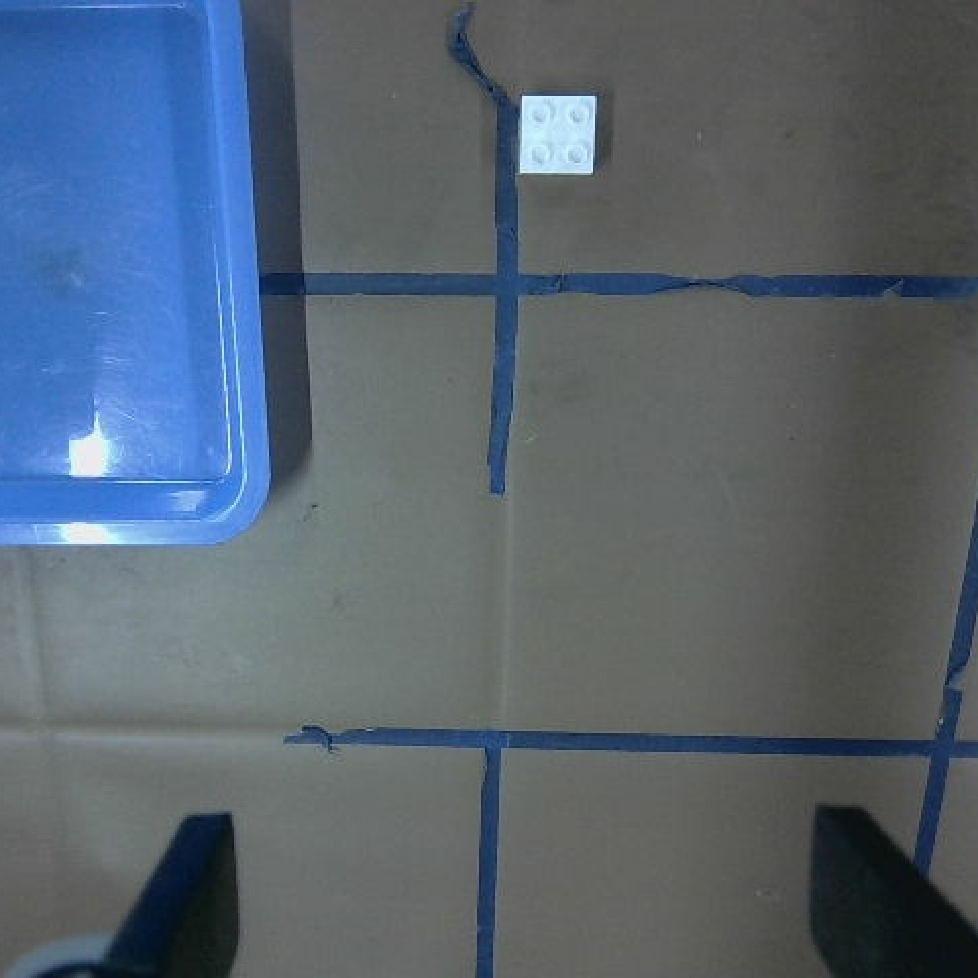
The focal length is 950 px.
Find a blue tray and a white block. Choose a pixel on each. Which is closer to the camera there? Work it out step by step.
Blue tray: pixel (29, 357), depth ≈ 46.1 cm
White block: pixel (555, 121), depth ≈ 40.4 cm
Compare the depths: 40.4 < 46.1
Closer to the camera: white block
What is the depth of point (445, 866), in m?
0.534
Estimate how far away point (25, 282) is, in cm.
45.0
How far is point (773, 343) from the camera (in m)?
0.447
